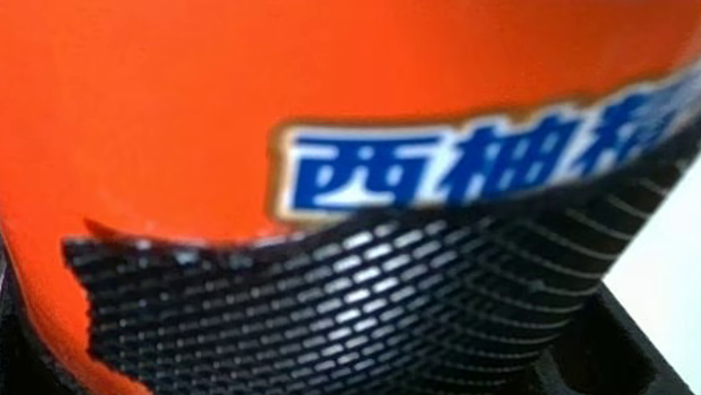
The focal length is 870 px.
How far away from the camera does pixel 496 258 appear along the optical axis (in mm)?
66

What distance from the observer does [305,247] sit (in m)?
0.061

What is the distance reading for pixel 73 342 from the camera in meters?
0.077

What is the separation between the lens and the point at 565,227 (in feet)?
0.216

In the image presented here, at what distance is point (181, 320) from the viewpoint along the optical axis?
2.68 inches

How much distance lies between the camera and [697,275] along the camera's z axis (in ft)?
1.500

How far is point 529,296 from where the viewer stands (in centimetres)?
7.2

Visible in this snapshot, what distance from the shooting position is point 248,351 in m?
0.070
